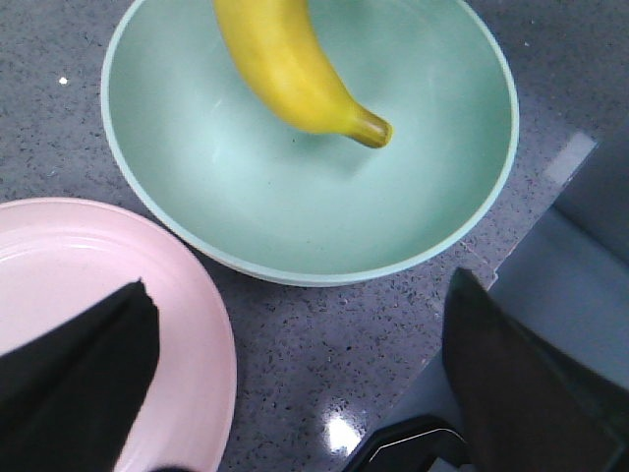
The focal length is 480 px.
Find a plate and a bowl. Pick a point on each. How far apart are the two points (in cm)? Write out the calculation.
Plate: at (89, 266), depth ≈ 27.1 cm
Bowl: at (314, 206), depth ≈ 29.2 cm
Gap in the image plane ≈ 13.0 cm
Depth gap = 29.2 − 27.1 = 2.1 cm
Distance = √(gap in the image plane² + depth gap²) = √(13.0² + 2.1²) = 13.2 cm
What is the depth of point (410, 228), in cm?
26.0
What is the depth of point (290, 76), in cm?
22.8
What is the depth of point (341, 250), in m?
0.27
